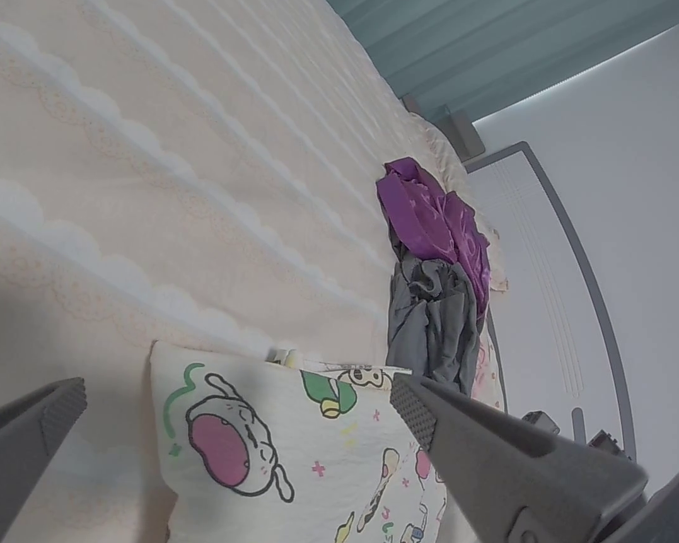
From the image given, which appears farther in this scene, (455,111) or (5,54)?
(455,111)

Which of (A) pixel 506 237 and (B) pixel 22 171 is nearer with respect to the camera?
(B) pixel 22 171

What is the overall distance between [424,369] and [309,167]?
0.856ft

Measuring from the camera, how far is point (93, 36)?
0.122 meters

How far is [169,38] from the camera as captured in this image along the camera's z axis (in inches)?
7.12

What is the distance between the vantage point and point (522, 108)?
1.637m

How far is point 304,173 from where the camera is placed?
0.996 feet

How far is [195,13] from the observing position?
0.721 feet

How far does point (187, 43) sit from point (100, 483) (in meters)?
0.287

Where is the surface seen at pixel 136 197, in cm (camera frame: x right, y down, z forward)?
(-9.7, -3.5, 13.5)

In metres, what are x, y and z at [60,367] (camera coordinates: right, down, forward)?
(-0.094, 0.039, 0.086)

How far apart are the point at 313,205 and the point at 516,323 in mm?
1224

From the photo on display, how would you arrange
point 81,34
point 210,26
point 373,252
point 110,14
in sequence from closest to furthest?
point 81,34 → point 110,14 → point 210,26 → point 373,252

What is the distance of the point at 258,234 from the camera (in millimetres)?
215

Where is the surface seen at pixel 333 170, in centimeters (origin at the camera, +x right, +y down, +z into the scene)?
(-0.4, -11.6, 37.5)

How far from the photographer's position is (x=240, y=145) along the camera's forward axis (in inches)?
8.81

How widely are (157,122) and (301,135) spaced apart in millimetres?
192

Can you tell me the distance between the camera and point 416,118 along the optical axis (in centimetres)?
137.5

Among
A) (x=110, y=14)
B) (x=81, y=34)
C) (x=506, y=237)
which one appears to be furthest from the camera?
(x=506, y=237)

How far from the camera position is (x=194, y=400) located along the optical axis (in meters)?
0.125

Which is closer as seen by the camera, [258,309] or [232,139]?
[258,309]

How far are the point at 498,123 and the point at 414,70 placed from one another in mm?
560

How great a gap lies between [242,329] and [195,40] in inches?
9.19
